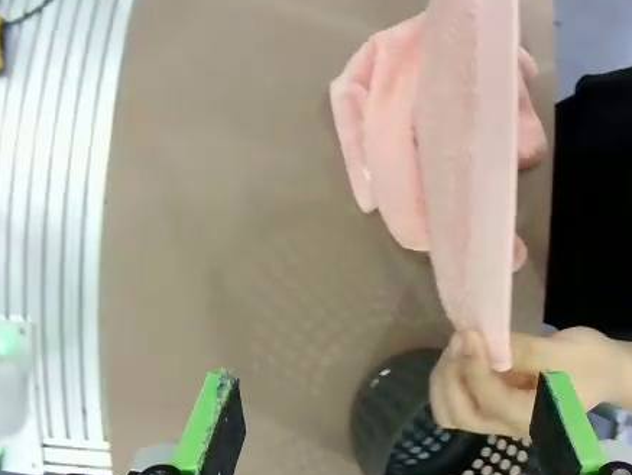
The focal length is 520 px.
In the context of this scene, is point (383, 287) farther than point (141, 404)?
Yes

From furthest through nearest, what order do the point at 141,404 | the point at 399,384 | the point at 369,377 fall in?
the point at 369,377 > the point at 141,404 > the point at 399,384

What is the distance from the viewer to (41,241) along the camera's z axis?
27.39 inches

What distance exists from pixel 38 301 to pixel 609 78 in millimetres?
920

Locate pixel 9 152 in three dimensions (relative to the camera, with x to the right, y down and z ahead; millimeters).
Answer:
(-459, -126, 682)

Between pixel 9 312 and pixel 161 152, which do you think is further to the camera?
pixel 9 312

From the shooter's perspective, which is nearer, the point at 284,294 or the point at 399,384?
the point at 399,384

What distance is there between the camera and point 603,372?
375 mm

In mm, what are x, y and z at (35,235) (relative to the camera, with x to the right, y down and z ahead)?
(-412, -5, 694)

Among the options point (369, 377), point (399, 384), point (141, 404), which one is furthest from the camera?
point (369, 377)

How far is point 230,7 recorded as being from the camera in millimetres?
609

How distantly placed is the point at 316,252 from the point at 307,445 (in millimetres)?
249

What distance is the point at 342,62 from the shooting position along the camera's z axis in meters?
0.643

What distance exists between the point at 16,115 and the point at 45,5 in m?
0.177

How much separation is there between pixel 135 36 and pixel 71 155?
0.714ft

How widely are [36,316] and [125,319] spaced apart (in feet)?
0.708

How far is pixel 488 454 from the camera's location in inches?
25.03

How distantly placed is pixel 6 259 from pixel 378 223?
0.541 m

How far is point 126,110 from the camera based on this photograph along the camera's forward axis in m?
0.586

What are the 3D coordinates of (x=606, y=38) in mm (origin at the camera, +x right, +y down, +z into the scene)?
(1146, -814, 1768)

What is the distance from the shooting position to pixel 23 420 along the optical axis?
26.45 inches

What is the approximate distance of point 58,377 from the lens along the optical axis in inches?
27.69

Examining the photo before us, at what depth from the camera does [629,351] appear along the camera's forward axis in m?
0.395
